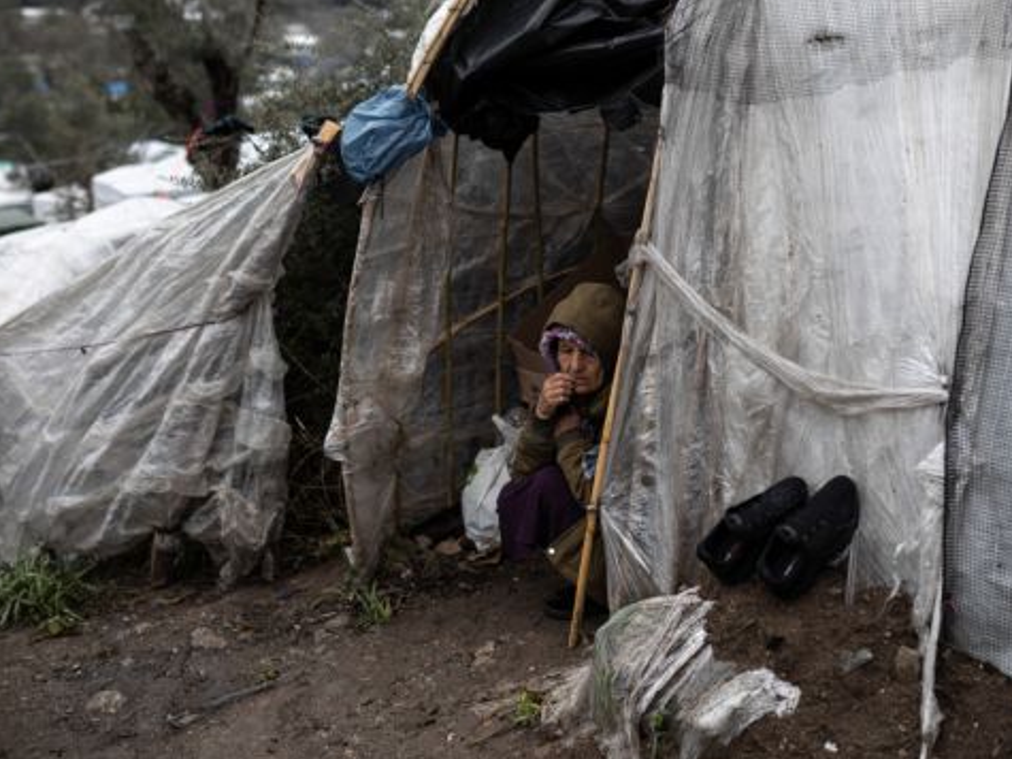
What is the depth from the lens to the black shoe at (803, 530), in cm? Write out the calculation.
Opposite edges: (764, 587), (859, 492)
Actual size across the view ≈ 39.3 cm
Apparent size = √((859 - 764)² + (587 - 492)²) = 134 px
Focal length ≈ 1000 px
Distance = focal length × actual size / apparent size = 1000 × 39.3 / 134 = 293.3 cm
